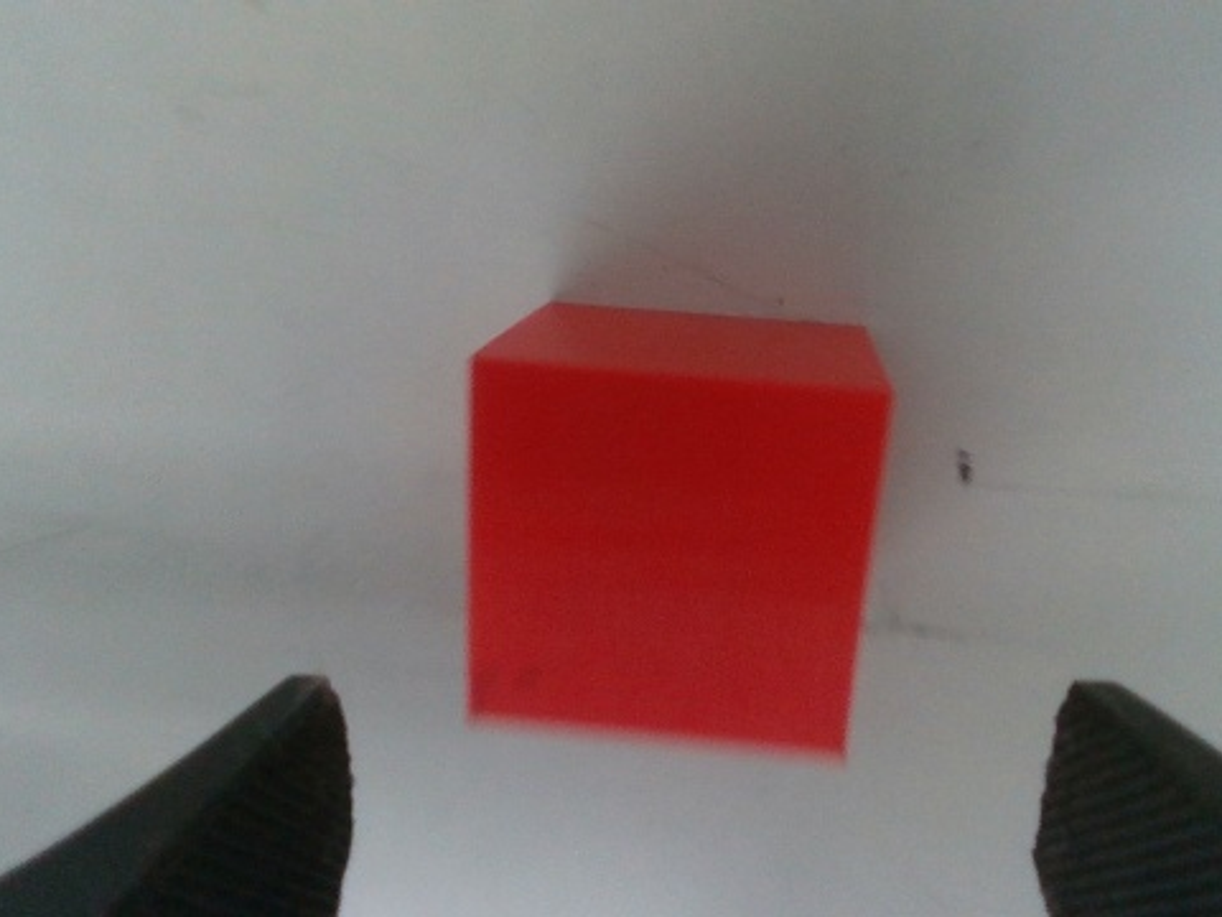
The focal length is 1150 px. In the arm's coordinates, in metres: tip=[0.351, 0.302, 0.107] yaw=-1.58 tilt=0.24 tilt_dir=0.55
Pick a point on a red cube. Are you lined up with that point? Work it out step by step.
Red cube: at (673, 531)
Spot straight below the gripper: (701, 699)
Offset right in the picture: about -0.003 m
Offset up in the picture: about 0.021 m
Picture right, in the arm's axes = (cos(yaw), sin(yaw)) = (cos(-1.58), sin(-1.58)) = (-0.009, -1.000)
Picture up, in the arm's axes = (-sin(yaw), cos(yaw)) = (1.000, -0.009)
Move = offset right * picture right + offset up * picture up = -0.003 * (-0.009, -1.000) + 0.021 * (1.000, -0.009) = (0.021, 0.003) m
New position = tip + move = (0.351, 0.302) + (0.021, 0.003) = (0.372, 0.305) m
Length of the move = sqrt(0.021^2 + 0.003^2) = 0.021 m
Lined up (within 0.02 m)? 0.021 >= 0.02, so no
